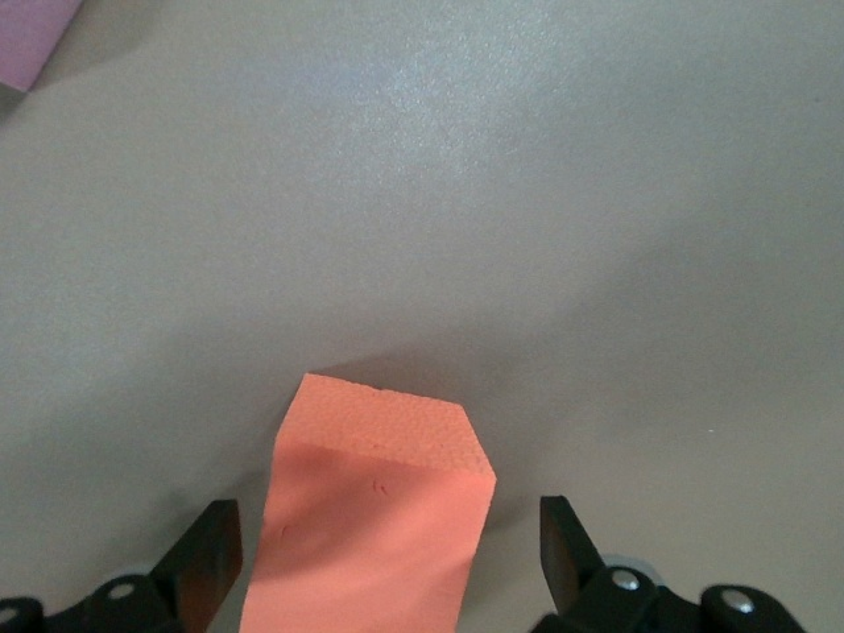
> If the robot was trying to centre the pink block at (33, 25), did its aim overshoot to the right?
Yes
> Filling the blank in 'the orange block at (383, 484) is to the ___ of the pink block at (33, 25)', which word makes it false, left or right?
Left
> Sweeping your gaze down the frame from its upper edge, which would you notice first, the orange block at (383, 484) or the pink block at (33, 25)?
The pink block
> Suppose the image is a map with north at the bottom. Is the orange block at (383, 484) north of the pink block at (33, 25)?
Yes
